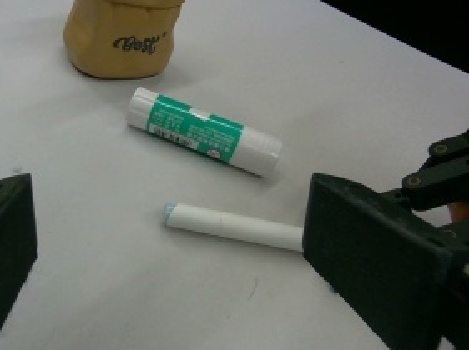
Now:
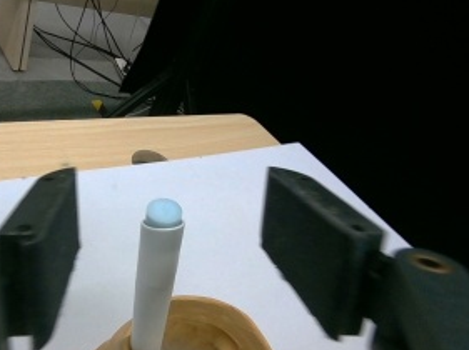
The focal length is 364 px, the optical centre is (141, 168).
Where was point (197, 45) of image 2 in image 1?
out of view
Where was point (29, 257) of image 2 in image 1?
on the gripper
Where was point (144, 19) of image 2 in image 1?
out of view
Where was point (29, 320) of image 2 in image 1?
on the gripper
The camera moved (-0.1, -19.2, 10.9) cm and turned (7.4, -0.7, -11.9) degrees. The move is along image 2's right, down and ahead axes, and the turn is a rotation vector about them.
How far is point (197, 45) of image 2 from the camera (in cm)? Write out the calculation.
In image 1: out of view, so can't triangulate
Depth by eye ≈ 127.3 cm
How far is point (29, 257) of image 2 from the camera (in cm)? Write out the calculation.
In image 1: it moves with the camera, so can't triangulate
Depth by eye ≈ 6.7 cm
